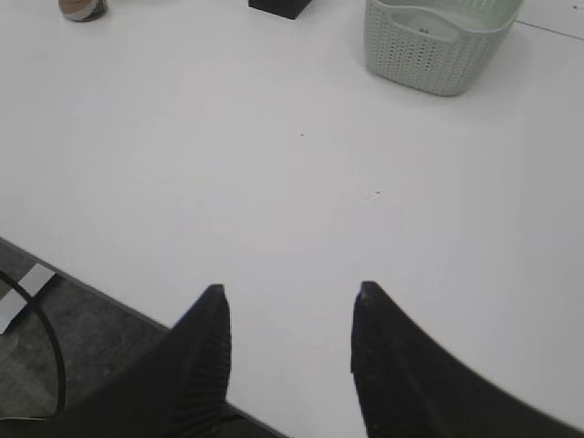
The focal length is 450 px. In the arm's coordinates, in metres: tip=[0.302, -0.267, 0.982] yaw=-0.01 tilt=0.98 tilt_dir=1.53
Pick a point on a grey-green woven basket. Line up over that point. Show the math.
Grey-green woven basket: at (436, 42)
Going straight down, the gripper lands at: (271, 407)
Offset right in the image: about 0.162 m
Offset up in the image: about 0.328 m
Image right, in the arm's axes = (cos(yaw), sin(yaw)) = (cos(-0.01), sin(-0.01)) = (1.000, -0.010)
Image up, in the arm's axes = (-sin(yaw), cos(yaw)) = (0.010, 1.000)
Move = offset right * image right + offset up * image up = 0.162 * (1.000, -0.010) + 0.328 * (0.010, 1.000) = (0.165, 0.326) m
Goal = tip + move = (0.302, -0.267) + (0.165, 0.326) = (0.467, 0.059) m
Length of the move = sqrt(0.165^2 + 0.326^2) = 0.365 m
Lined up before moving (within 0.02 m)? 0.365 >= 0.02, so no
